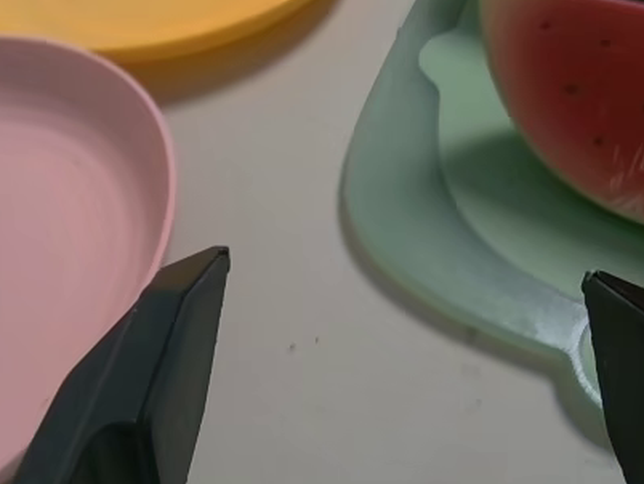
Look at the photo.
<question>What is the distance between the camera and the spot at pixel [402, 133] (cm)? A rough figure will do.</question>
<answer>24 cm</answer>
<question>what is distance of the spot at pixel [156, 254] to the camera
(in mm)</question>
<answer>190 mm</answer>
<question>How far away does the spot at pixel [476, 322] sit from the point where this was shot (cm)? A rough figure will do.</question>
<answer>19 cm</answer>
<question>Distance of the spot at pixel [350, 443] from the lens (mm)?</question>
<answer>171 mm</answer>
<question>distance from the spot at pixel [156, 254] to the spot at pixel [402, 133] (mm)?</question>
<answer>102 mm</answer>
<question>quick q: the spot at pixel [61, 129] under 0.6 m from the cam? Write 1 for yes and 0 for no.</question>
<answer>1</answer>
